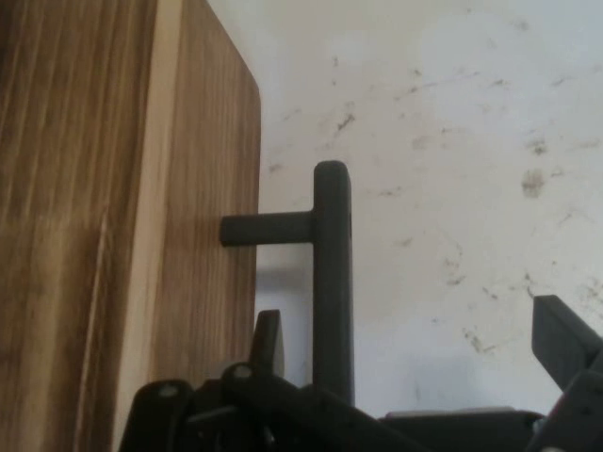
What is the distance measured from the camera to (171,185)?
0.20m

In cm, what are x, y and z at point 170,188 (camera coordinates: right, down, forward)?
(-4.5, -1.3, 19.6)

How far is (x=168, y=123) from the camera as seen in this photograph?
201 millimetres

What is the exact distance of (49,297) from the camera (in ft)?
0.56

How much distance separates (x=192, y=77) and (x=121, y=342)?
10.7 centimetres

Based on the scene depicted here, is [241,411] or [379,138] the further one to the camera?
[379,138]

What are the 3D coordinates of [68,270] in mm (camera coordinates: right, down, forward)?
(-71, 14, 174)

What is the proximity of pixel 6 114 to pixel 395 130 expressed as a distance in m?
0.19

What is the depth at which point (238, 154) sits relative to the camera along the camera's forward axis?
27.8 centimetres

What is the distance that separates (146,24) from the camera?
0.670ft

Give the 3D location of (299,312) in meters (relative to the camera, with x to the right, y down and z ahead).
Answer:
(-0.001, 0.045, 0.292)

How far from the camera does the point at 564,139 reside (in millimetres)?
289

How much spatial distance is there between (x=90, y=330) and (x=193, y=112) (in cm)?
9.4

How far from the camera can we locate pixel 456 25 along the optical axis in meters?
0.32

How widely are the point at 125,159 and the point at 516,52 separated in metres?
0.22

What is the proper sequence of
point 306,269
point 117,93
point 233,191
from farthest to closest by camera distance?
point 306,269 → point 233,191 → point 117,93

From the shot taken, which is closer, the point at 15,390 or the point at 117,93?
the point at 15,390

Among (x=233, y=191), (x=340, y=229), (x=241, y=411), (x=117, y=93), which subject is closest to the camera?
(x=241, y=411)

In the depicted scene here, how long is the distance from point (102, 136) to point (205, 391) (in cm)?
10.0

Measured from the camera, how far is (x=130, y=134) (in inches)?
7.50

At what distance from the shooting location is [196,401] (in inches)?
4.84

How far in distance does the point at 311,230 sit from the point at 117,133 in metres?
0.09

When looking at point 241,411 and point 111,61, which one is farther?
point 111,61
